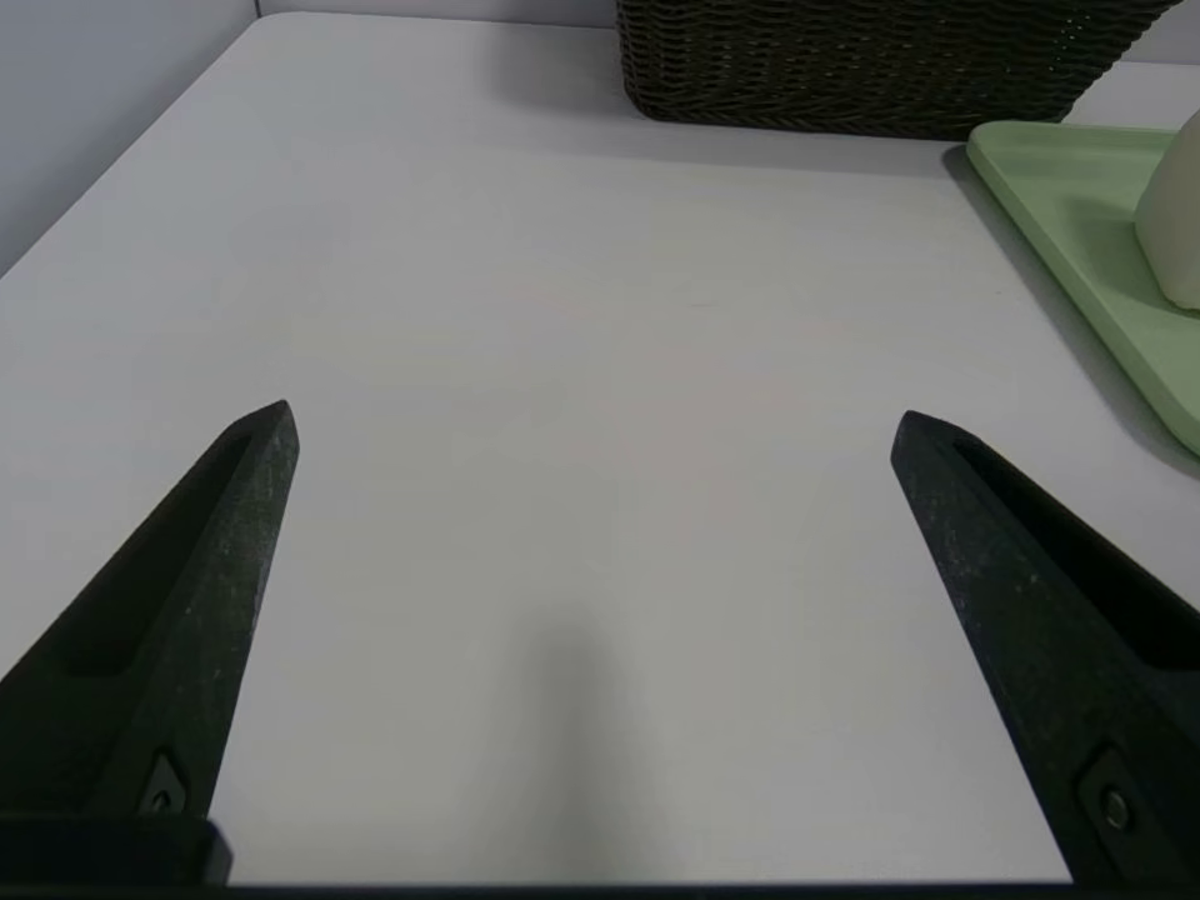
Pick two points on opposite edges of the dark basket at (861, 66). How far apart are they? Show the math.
True size ≈ 23.9 cm
Edge pixels: (624, 70), (1104, 70)
Size in pixels = 1104 − 624 = 480 px
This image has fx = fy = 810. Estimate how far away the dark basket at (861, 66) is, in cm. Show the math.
Depth = focal length × true size / size in pixels = 810 × 23.9 / 480 = 40.3 cm
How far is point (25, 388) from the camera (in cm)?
26.8
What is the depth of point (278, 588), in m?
0.212
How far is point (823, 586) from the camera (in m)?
0.219
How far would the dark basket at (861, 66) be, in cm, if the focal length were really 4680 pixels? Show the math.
Depth = focal length × true size / size in pixels = 4680 × 23.9 / 480 = 233.0 cm
